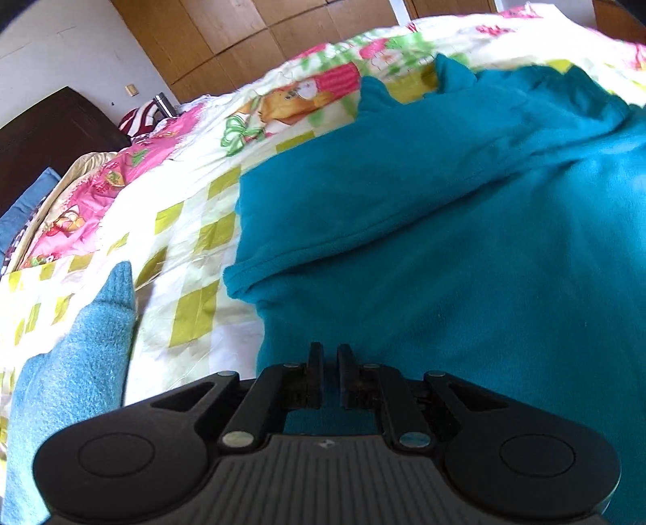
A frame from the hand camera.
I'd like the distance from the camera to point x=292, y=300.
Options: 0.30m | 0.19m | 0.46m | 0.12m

0.19m

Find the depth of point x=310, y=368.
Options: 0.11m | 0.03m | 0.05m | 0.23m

0.11m

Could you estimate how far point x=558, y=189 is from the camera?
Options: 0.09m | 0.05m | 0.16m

0.16m

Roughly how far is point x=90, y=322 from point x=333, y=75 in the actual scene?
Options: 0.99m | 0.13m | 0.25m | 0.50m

0.50m

